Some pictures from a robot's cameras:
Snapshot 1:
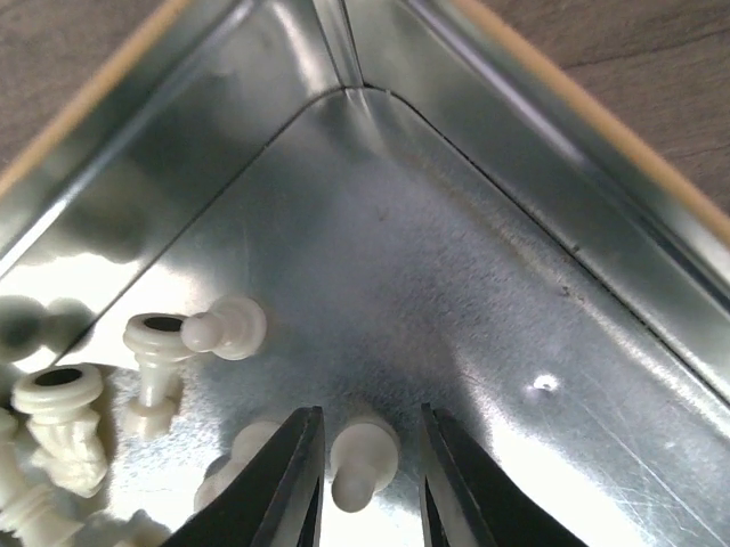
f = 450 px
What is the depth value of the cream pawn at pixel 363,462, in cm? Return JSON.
{"result_cm": 9.8}
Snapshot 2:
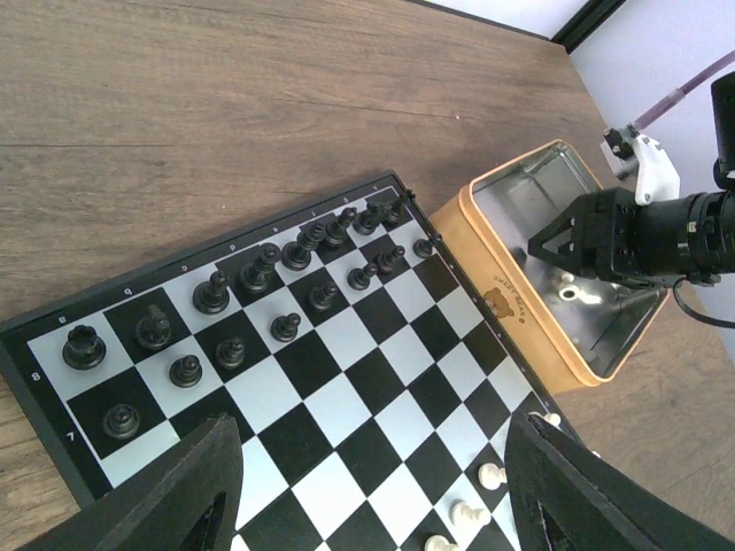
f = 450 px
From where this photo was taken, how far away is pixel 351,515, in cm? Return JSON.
{"result_cm": 24.2}
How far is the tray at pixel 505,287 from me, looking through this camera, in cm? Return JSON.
{"result_cm": 34.2}
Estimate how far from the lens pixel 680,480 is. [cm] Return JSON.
{"result_cm": 41.0}
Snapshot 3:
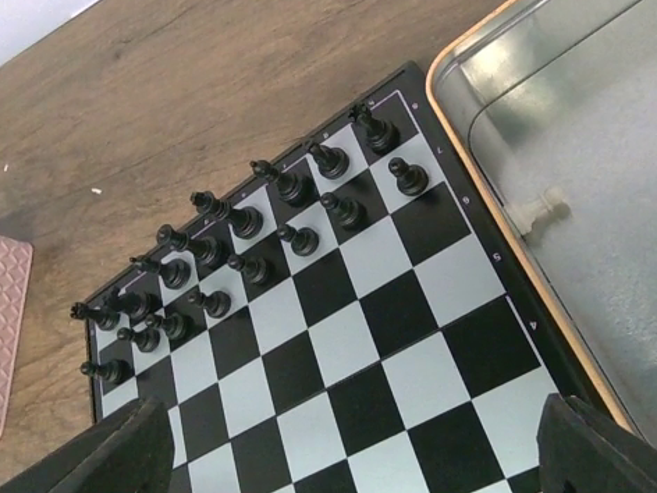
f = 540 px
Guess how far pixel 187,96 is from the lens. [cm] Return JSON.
{"result_cm": 42.7}
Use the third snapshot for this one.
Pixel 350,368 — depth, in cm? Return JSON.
{"result_cm": 25.6}
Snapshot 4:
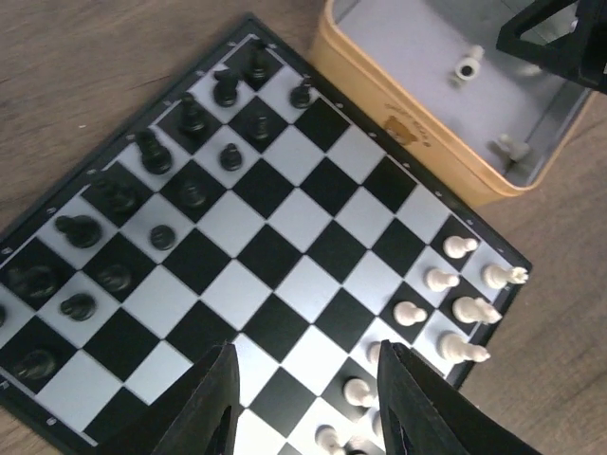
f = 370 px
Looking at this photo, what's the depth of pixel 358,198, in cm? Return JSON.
{"result_cm": 25.8}
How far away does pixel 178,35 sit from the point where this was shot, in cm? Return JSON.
{"result_cm": 26.7}
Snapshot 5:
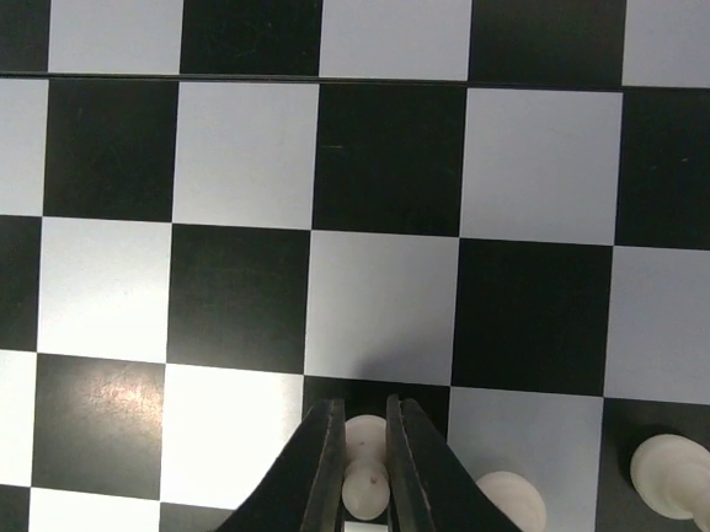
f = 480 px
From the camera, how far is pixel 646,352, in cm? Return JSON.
{"result_cm": 9.9}
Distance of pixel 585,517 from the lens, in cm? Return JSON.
{"result_cm": 10.1}
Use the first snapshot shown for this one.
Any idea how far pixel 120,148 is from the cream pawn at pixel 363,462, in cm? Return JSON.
{"result_cm": 7.9}
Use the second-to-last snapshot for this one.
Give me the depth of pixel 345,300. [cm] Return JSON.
{"result_cm": 24.4}
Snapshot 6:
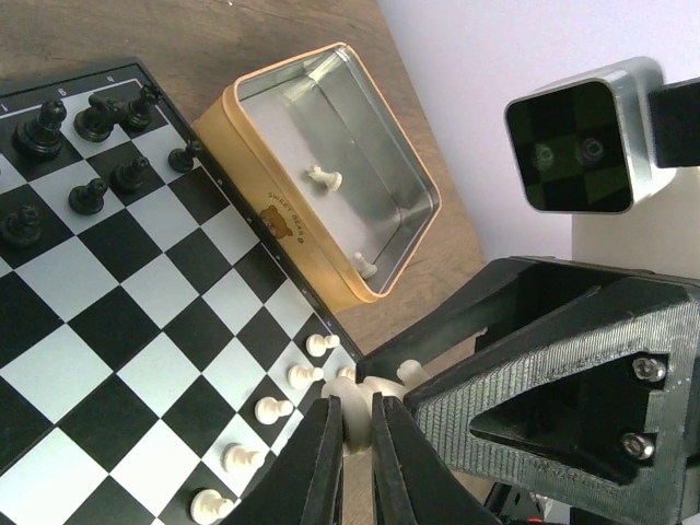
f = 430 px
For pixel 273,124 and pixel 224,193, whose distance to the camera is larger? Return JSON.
{"result": "pixel 273,124"}
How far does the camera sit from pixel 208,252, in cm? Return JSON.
{"result_cm": 26.6}
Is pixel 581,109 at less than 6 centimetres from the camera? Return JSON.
{"result": false}
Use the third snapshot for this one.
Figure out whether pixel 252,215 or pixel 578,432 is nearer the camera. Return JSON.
{"result": "pixel 578,432"}
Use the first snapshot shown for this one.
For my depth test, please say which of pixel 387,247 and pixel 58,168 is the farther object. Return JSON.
{"result": "pixel 387,247"}
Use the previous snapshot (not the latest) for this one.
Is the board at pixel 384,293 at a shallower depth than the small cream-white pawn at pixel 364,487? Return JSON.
{"result": false}
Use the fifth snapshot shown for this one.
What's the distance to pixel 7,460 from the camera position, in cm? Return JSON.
{"result_cm": 11.3}
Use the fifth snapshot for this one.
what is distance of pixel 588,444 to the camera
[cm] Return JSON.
{"result_cm": 10.0}
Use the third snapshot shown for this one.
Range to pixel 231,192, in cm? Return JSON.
{"result_cm": 34.0}
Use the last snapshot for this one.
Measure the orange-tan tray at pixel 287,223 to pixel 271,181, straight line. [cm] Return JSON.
{"result_cm": 3.3}
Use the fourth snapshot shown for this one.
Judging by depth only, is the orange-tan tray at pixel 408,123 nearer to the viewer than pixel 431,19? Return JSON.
{"result": true}
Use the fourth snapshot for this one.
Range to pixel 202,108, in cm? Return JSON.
{"result_cm": 24.1}
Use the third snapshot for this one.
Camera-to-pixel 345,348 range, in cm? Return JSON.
{"result_cm": 26.0}
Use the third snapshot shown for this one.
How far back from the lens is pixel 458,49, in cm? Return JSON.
{"result_cm": 22.7}
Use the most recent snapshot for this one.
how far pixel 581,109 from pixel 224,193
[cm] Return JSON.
{"result_cm": 22.5}
